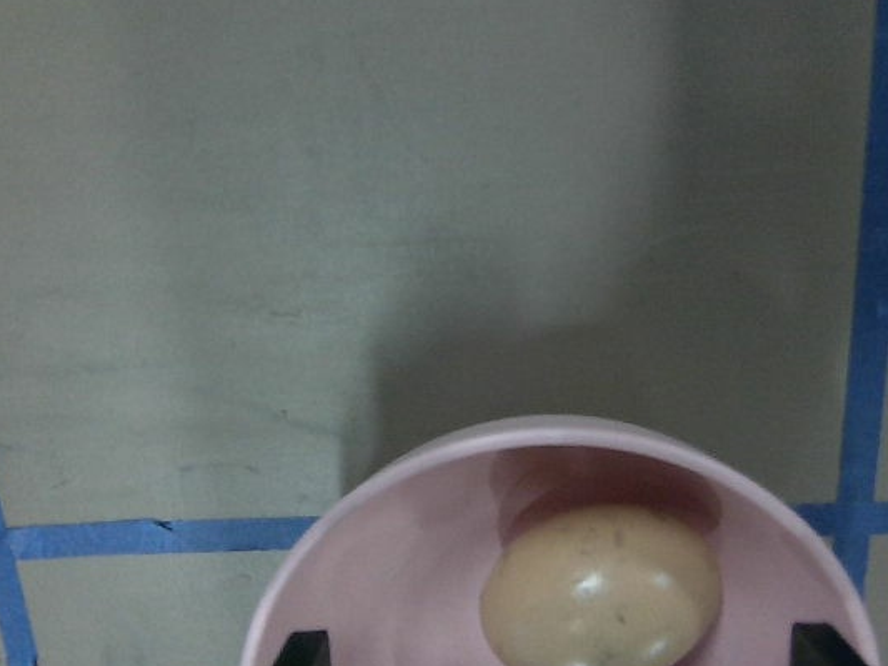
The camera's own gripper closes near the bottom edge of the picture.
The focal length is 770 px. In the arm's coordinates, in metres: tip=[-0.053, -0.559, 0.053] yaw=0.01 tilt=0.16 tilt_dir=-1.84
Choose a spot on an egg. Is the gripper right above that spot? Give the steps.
Egg: at (598, 596)
Spot straight below the gripper: (550, 586)
Offset right in the image ~ 0.011 m
Offset up in the image ~ -0.002 m
Image right, in the arm's axes = (cos(yaw), sin(yaw)) = (cos(0.01), sin(0.01)) = (1.000, 0.010)
Image up, in the arm's axes = (-sin(yaw), cos(yaw)) = (-0.010, 1.000)
Move = offset right * image right + offset up * image up = 0.011 * (1.000, 0.010) + (-0.002) * (-0.010, 1.000) = (0.011, -0.002) m
New position = tip + move = (-0.053, -0.559) + (0.011, -0.002) = (-0.042, -0.561) m
Distance to move = sqrt(0.011**2 + (-0.002)**2) = 0.011 m
Lined up (within 0.02 m)? 0.011 < 0.02, so yes
